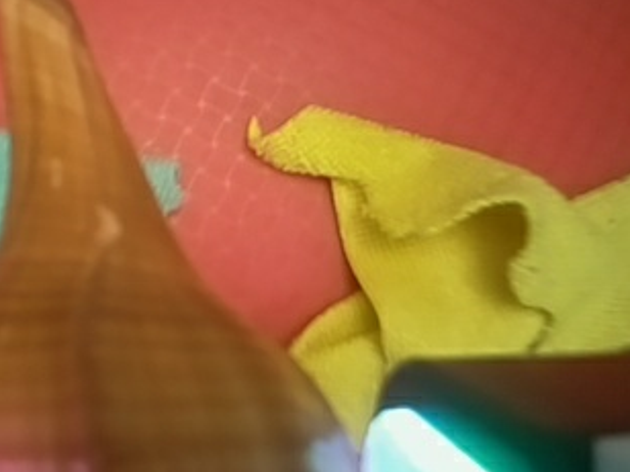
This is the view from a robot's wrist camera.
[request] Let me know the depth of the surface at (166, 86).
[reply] 0.182 m
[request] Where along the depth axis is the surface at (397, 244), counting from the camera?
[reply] 0.186 m
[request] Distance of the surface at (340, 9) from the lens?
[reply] 0.193 m
